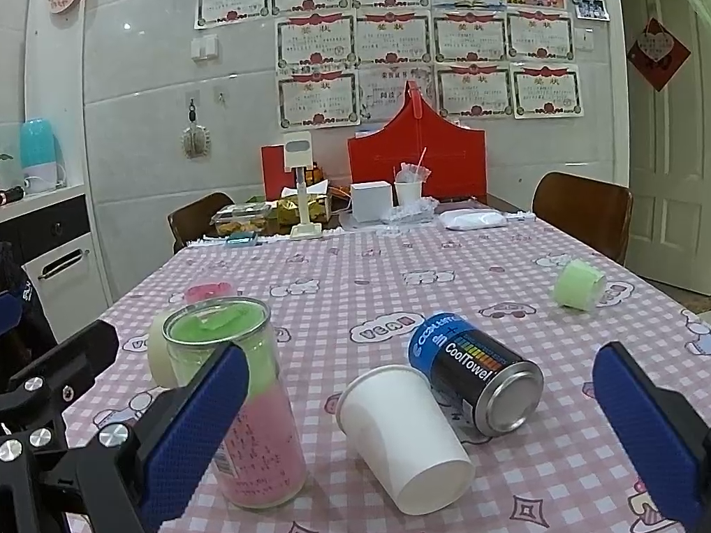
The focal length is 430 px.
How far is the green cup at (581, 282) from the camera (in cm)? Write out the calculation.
Physical size: about 6.0 cm
Endpoints: (570, 309), (590, 264)
Size in pixels = sqrt((590 - 570)^2 + (309 - 264)^2) = 49 px
Distance = focal length * physical size / size in pixels = 430 * 6.0 / 49 = 52.7 cm
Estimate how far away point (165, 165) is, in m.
1.372
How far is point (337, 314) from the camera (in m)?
0.549
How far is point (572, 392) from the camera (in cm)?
35.0
